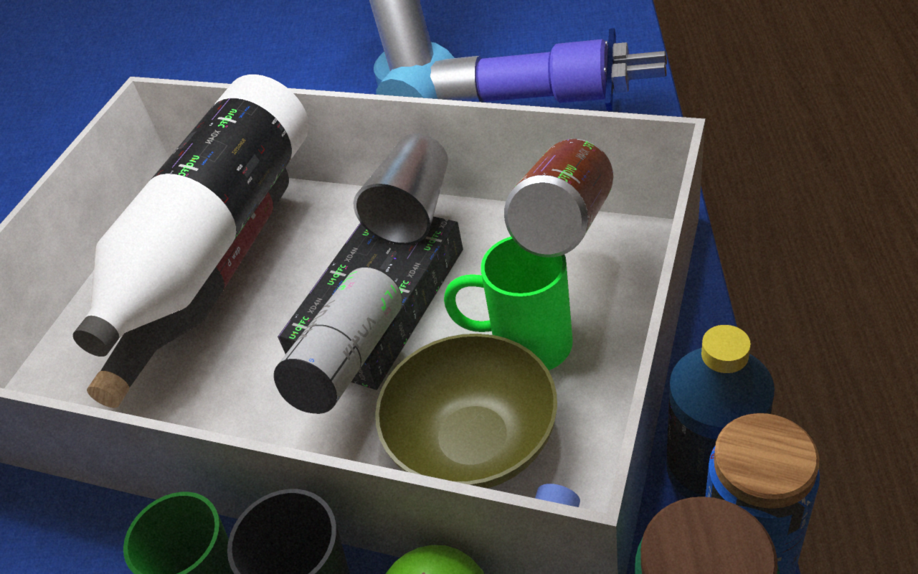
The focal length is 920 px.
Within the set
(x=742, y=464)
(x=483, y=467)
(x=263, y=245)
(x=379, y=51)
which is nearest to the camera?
(x=742, y=464)

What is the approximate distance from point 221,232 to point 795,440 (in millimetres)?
485

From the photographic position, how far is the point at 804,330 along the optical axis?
1.812 m

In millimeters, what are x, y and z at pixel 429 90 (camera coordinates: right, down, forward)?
(-31, -206, 965)

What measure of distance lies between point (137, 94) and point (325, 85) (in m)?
0.237

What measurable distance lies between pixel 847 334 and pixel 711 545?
1409 millimetres

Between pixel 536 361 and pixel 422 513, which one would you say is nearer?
pixel 422 513

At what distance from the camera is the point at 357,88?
1.124m

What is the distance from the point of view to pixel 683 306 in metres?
0.821

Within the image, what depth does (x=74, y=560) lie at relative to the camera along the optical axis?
0.734m

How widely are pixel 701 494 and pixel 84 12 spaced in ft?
3.735

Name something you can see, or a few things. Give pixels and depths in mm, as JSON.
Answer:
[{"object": "jar", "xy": [768, 478], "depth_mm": 549}, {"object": "mug", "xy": [521, 312], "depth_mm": 733}]

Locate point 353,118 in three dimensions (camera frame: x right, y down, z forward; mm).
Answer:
(-106, -168, 923)

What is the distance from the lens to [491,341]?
0.767m

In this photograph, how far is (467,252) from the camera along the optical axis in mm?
902

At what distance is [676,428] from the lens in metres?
0.647

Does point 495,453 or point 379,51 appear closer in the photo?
point 495,453

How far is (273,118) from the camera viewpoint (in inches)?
33.82
